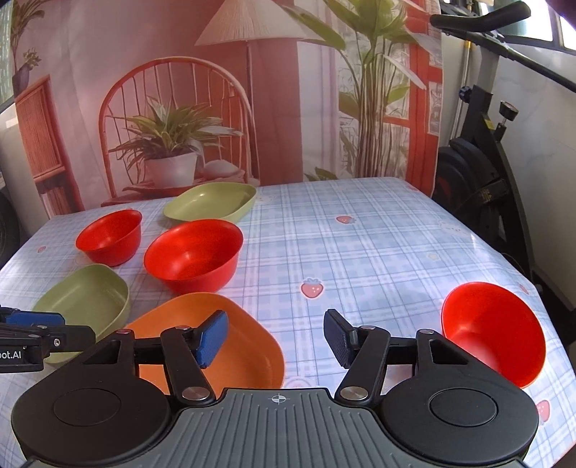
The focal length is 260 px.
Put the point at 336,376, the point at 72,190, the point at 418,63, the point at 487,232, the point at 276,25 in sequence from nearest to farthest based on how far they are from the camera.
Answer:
the point at 336,376 < the point at 276,25 < the point at 418,63 < the point at 487,232 < the point at 72,190

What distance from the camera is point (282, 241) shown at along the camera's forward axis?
373mm

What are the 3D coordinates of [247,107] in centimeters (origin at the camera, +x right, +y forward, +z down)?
(-6.3, 55.5, -32.9)

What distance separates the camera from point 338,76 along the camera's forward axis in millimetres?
514

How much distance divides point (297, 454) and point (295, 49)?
64.9cm

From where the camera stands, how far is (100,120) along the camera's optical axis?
52.4 centimetres

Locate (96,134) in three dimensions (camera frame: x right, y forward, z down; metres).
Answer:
(-0.469, 0.544, -0.307)

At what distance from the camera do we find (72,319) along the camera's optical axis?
260 millimetres

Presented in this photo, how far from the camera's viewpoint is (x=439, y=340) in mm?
76

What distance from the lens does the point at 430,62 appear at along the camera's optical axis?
1.542 feet

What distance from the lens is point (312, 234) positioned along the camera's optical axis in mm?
381

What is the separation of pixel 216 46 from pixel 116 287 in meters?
0.53

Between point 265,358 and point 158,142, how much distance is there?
0.59 m

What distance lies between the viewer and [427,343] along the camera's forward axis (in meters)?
0.08

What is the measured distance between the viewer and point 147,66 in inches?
18.22

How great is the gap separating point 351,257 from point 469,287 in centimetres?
15.7

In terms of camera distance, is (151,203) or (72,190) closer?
(151,203)

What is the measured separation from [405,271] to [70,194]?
0.86m

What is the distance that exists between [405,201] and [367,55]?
364 mm

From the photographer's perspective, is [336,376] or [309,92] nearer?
[336,376]

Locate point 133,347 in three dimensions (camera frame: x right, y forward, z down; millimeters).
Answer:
(-46, 75, 31)

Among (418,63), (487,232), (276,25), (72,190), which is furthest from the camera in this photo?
(72,190)

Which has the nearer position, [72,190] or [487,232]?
[487,232]
